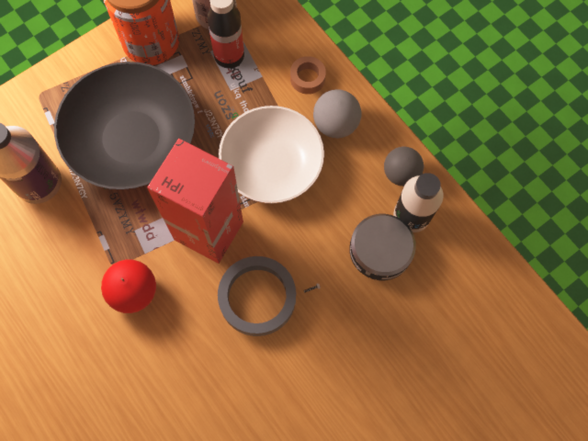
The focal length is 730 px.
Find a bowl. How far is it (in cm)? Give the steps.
Location: (273, 153)
Edge pixels: (249, 110), (297, 195)
Span in the image = sqrt((297 - 249)^2 + (195 - 110)^2) = 98 px
Physical span: about 13.7 cm
Distance from the camera = focal length * physical span / span in the image = 730 * 13.7 / 98 = 102.1 cm
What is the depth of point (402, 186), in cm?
99.2
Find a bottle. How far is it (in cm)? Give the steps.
Location: (419, 201)
Edge pixels: (402, 190), (436, 211)
Span in the image = sqrt((436 - 402)^2 + (211 - 190)^2) = 40 px
Physical span: about 4.9 cm
Distance from the camera = focal length * physical span / span in the image = 730 * 4.9 / 40 = 89.4 cm
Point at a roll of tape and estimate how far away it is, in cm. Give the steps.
Location: (311, 65)
Edge pixels: (308, 56), (308, 94)
Span in the image = 94 - 56 = 38 px
Physical span: about 5.6 cm
Distance from the camera = focal length * physical span / span in the image = 730 * 5.6 / 38 = 107.6 cm
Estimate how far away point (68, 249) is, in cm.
97.9
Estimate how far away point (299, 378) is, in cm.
93.1
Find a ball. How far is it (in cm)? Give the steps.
Location: (402, 165)
Edge pixels: (386, 175), (419, 154)
Span in the image = sqrt((419 - 386)^2 + (175 - 154)^2) = 39 px
Physical span: about 5.2 cm
Distance from the camera = focal length * physical span / span in the image = 730 * 5.2 / 39 = 97.3 cm
